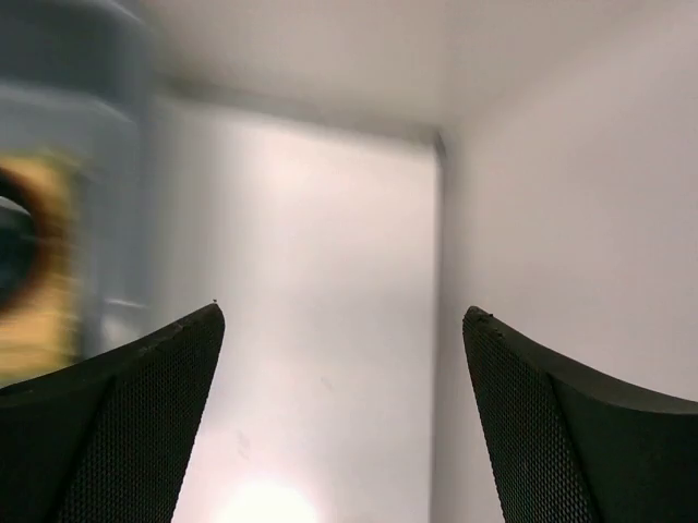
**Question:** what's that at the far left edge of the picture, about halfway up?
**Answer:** something blurry, yellow-orange with a dark round part

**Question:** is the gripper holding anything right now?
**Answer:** no, there's nothing between the fingers

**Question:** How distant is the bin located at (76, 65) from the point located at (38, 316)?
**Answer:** 23.1cm

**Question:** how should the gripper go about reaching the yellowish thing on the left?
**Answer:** come down from above, clear of the grey rim

